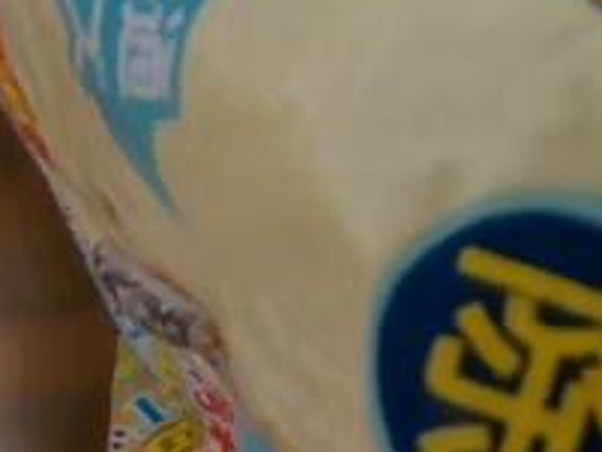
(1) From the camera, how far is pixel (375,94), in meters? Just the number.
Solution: 0.063
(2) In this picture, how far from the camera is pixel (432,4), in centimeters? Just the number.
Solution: 6.1
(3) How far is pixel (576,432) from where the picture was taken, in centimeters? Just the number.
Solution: 5.6
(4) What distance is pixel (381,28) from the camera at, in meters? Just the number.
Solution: 0.063
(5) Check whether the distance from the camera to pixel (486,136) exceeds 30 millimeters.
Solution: Yes.
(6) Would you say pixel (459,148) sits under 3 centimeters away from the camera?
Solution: No.
